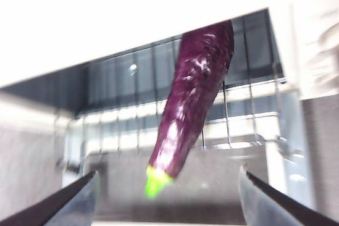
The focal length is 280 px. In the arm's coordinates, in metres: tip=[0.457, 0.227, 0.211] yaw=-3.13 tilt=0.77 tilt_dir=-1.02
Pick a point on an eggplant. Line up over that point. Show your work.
Eggplant: at (189, 102)
Going straight down, the gripper lands at: (249, 192)
Offset right in the picture ≈ -0.019 m
Offset up in the picture ≈ 0.065 m
Picture right, in the arm's axes = (cos(yaw), sin(yaw)) = (cos(-3.13), sin(-3.13)) = (-1.000, -0.012)
Picture up, in the arm's axes = (-sin(yaw), cos(yaw)) = (0.012, -1.000)
Move = offset right * picture right + offset up * picture up = -0.019 * (-1.000, -0.012) + 0.065 * (0.012, -1.000) = (0.020, -0.065) m
New position = tip + move = (0.457, 0.227) + (0.020, -0.065) = (0.477, 0.162) m
Length of the move = sqrt(0.020^2 + (-0.065)^2) = 0.068 m
Already lined up (within 0.02 m)? 0.068 >= 0.02, so no
